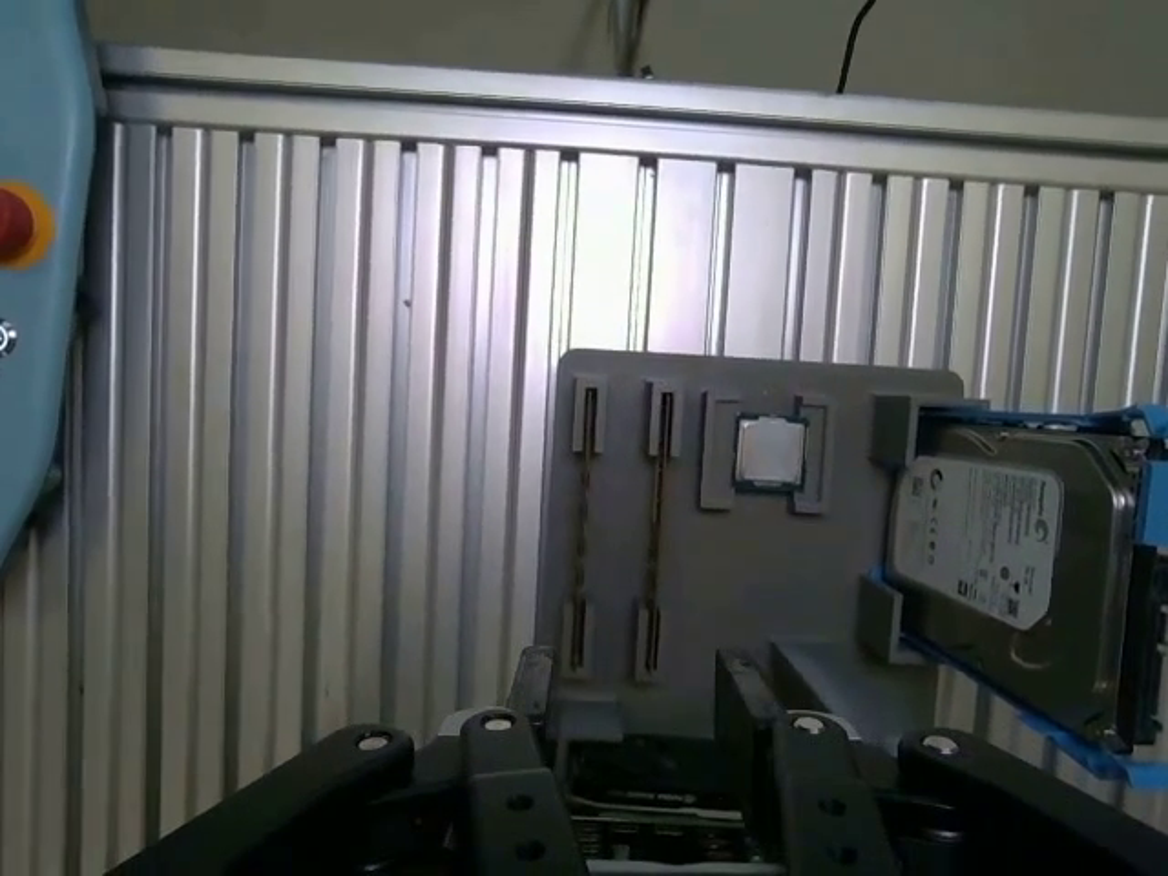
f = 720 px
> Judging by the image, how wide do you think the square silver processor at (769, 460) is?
About 3.3 centimetres across.
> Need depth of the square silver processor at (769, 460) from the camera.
Estimated at 34.9 centimetres.
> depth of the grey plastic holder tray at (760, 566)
The grey plastic holder tray at (760, 566) sits about 36.4 centimetres away.
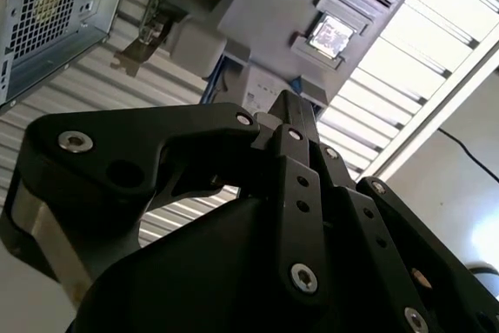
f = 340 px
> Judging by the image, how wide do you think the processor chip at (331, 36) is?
About 3.5 centimetres across.
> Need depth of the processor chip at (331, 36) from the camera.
Estimated at 33.7 centimetres.
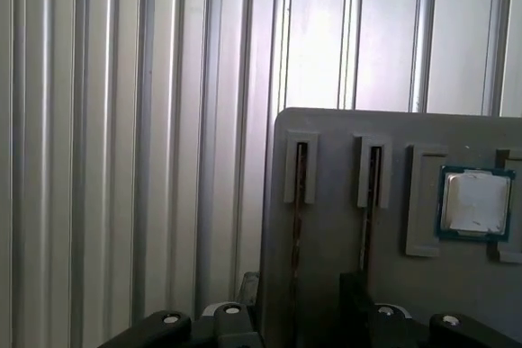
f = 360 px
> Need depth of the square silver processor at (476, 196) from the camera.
Estimated at 17.6 centimetres.
